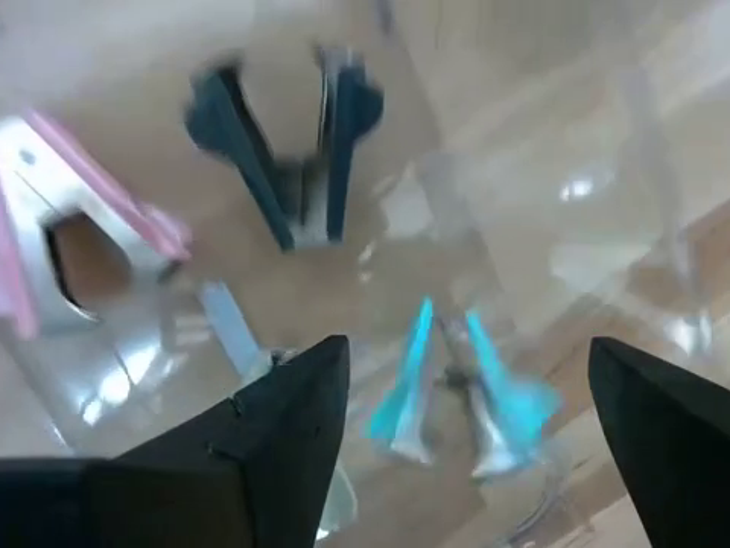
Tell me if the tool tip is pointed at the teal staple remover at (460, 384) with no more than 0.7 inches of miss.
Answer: Nope.
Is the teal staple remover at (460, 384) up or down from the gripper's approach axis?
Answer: Down.
